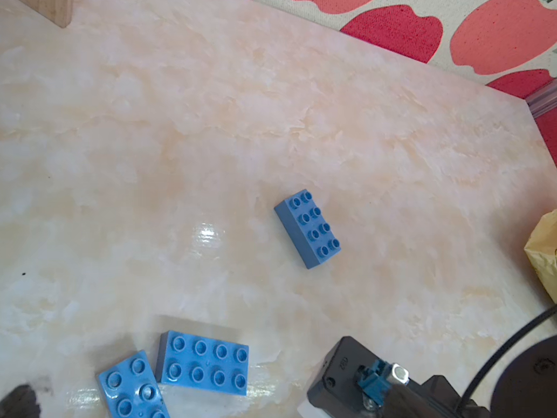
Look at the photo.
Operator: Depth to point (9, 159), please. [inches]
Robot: Looking through the camera, point (9, 159) is about 9.5 inches away.
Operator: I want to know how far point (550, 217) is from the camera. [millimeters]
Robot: From where the picture was taken, point (550, 217) is about 546 millimeters away.
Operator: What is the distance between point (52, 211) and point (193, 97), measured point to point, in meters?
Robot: The estimated distance from point (193, 97) to point (52, 211) is 0.175 meters.
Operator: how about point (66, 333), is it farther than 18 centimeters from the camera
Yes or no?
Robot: Yes
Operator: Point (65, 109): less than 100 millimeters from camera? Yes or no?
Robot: No
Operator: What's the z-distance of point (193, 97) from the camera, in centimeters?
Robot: Along the camera's viewing axis, point (193, 97) is 35.7 centimeters out.
